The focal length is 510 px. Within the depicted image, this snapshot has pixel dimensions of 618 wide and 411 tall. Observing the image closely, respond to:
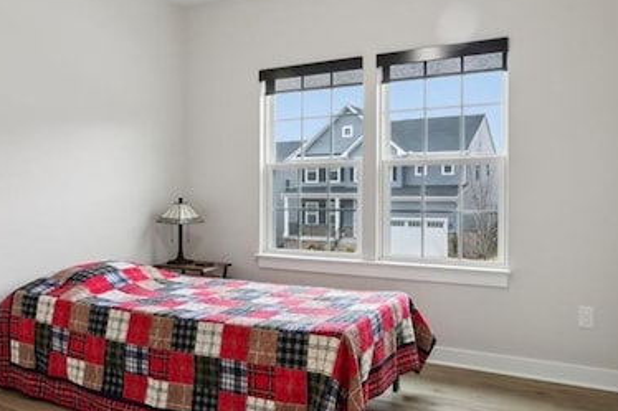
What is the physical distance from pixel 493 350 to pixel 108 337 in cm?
233

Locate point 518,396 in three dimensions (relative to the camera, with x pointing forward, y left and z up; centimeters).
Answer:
(288, -119, -108)

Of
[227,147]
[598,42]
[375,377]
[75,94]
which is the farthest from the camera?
[227,147]

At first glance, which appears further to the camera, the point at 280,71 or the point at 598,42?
the point at 280,71

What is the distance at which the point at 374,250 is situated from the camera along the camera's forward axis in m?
3.70

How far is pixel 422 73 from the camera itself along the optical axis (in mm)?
3519

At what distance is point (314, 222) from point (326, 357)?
197 cm

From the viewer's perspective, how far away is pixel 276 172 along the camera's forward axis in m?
4.21

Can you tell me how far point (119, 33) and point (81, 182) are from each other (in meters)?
1.18

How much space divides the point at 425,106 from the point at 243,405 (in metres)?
2.31

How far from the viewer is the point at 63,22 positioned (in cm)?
352

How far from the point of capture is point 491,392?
2955mm

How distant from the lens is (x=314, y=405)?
2.10m

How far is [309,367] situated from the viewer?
2.16 meters

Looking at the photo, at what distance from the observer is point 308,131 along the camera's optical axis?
407 centimetres

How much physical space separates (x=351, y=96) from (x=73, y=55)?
6.49 feet

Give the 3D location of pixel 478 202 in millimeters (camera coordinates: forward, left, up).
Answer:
(3405, -1143, 24)

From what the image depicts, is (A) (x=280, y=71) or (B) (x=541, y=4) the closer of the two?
(B) (x=541, y=4)

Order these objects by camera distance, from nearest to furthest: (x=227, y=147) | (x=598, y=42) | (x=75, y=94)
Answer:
1. (x=598, y=42)
2. (x=75, y=94)
3. (x=227, y=147)

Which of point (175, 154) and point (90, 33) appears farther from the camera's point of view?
point (175, 154)

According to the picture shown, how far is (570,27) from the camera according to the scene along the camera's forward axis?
9.93ft

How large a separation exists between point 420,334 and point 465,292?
2.06 feet

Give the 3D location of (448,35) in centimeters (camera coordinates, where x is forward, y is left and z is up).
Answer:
(339, -94, 115)
